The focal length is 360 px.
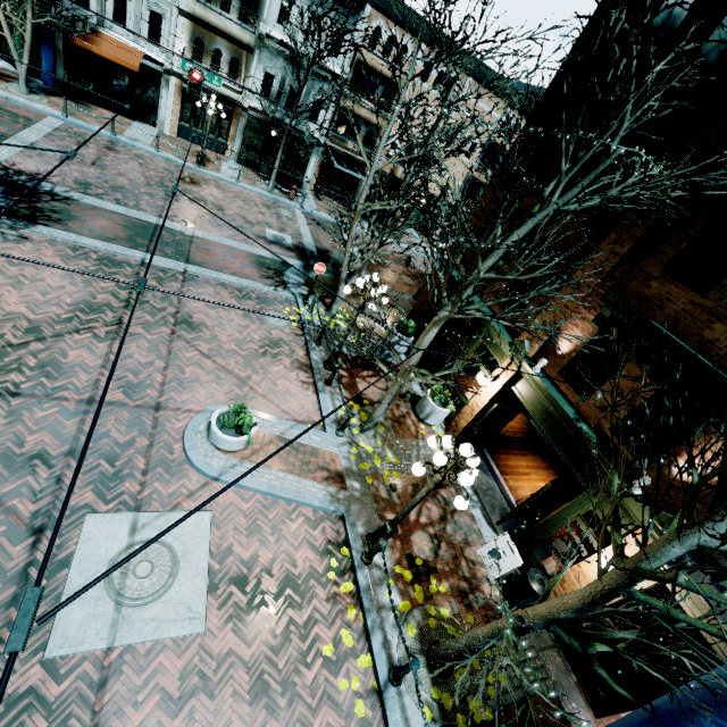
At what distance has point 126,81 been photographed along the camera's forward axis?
22.0 metres

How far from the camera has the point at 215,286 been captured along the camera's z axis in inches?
518

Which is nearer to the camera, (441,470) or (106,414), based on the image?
(441,470)

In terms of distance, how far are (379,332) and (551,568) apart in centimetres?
1016

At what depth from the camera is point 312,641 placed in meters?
6.48

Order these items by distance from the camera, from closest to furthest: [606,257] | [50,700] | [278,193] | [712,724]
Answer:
[712,724], [50,700], [606,257], [278,193]

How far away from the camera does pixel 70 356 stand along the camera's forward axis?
28.1 feet

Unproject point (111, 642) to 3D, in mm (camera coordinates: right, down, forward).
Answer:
(-3712, 4115, 5363)

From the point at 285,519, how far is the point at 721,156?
1135cm

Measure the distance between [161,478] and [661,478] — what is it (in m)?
9.89

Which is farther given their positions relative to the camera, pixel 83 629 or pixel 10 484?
pixel 10 484

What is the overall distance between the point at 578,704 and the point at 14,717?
9.70 m

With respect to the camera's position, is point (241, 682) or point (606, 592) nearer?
point (606, 592)

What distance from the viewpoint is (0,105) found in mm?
16250

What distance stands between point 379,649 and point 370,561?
1495 mm

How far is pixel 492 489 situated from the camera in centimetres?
1127

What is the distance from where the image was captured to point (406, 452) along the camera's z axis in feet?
35.7

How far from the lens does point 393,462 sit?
10.3 metres

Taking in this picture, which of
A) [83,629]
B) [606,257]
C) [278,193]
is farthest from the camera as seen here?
[278,193]

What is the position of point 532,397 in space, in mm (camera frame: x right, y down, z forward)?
(4601, 914, 9914)

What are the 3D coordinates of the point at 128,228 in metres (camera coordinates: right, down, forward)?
(-8.69, -4.99, 13.47)

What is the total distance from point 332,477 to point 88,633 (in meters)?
5.10

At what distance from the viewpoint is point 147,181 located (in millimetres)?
17031
